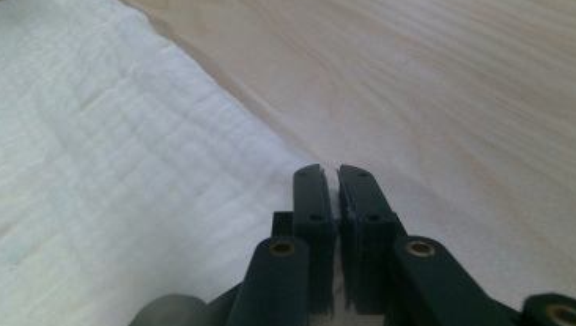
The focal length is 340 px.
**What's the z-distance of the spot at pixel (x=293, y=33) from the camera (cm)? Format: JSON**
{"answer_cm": 16.3}

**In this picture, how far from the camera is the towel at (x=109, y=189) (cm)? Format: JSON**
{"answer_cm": 13.3}

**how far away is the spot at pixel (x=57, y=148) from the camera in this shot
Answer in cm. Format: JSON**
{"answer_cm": 16.5}

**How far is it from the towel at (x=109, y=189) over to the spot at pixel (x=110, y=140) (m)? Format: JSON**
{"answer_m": 0.030}

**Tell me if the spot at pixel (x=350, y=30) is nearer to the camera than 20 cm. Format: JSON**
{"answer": true}

